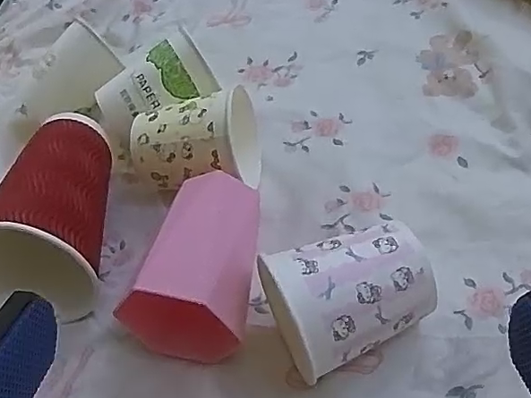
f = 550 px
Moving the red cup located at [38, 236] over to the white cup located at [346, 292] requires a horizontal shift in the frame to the right.
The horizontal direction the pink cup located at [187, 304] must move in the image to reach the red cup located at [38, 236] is left.
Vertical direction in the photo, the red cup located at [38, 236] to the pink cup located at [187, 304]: down.
